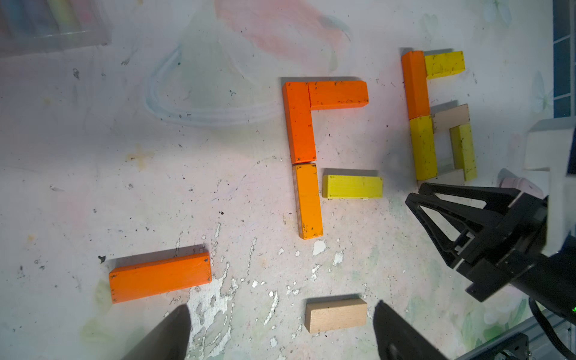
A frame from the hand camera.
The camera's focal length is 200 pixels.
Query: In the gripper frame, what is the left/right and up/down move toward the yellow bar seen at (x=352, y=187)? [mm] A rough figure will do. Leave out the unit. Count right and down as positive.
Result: 96, 29
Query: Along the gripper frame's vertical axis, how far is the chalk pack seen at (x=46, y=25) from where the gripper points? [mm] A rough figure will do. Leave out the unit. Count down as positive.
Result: -130
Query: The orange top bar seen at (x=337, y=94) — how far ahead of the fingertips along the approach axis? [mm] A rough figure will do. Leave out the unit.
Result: 219
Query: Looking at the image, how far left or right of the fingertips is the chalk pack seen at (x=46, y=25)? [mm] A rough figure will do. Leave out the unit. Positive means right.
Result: -198
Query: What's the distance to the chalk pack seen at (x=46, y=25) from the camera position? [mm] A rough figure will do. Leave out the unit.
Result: 171
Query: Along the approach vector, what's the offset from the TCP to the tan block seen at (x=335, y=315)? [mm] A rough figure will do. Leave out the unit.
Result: 108
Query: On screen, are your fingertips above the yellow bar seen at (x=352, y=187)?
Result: no
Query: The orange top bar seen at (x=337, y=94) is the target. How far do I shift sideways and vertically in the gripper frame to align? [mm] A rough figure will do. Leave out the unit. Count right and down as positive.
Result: 72, -77
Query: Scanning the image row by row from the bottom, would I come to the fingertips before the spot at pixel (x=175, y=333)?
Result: no
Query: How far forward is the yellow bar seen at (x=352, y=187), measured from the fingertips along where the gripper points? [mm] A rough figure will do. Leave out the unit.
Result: 183
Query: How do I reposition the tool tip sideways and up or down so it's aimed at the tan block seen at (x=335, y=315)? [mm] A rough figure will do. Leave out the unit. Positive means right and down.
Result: 72, 167
